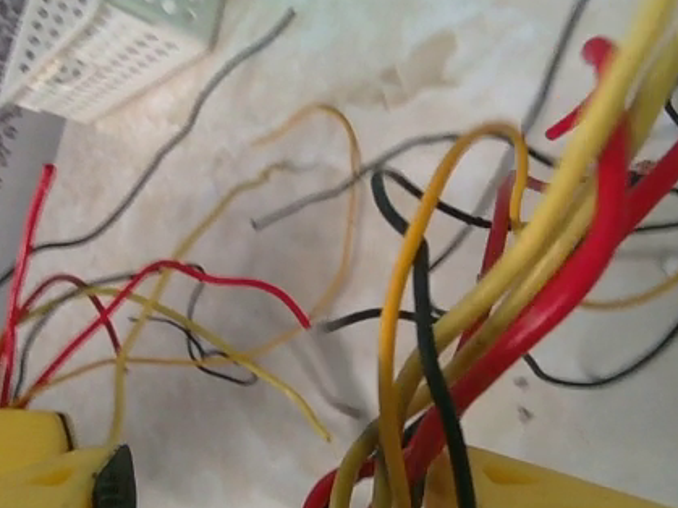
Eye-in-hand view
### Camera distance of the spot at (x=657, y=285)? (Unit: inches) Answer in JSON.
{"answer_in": 6.5}

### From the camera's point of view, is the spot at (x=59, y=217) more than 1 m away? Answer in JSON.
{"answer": false}

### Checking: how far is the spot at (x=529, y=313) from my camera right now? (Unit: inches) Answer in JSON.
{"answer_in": 3.2}

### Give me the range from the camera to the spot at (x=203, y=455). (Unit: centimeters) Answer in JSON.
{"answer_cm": 29.4}

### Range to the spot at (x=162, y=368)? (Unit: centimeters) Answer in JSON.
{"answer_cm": 34.6}

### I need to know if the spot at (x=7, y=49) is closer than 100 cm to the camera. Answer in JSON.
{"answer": true}

